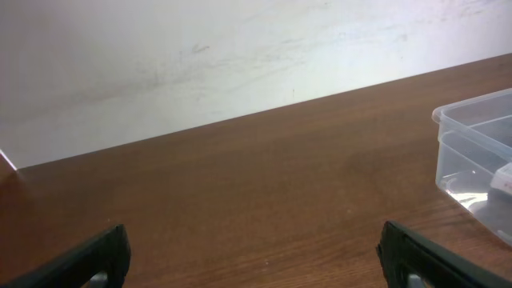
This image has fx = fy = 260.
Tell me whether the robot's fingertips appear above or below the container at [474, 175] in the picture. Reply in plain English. The robot's fingertips appear below the container at [474, 175] in the picture.
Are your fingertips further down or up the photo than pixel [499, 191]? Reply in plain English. The fingertips are further down in the photo.
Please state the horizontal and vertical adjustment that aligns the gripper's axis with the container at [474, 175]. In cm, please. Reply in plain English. It's 22.2 cm right and 7.1 cm down in the gripper's frame.
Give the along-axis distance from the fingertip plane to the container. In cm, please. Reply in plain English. Around 15.1 cm forward.
